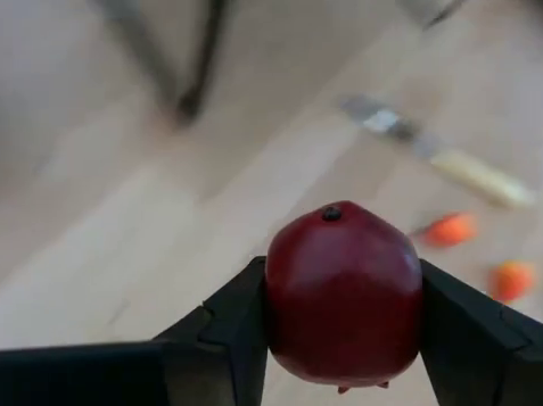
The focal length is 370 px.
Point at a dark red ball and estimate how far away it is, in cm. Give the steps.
Position in the image: (340, 289)
Opposite edges: (267, 298), (423, 294)
Size in the image = √((423 - 267)² + (298 - 294)²) = 156 px
True size ≈ 3.7 cm
Depth = focal length × true size / size in the image = 370 × 3.7 / 156 = 8.8 cm
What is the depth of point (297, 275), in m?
0.084
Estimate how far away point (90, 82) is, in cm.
24.6
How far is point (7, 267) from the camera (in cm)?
19.9
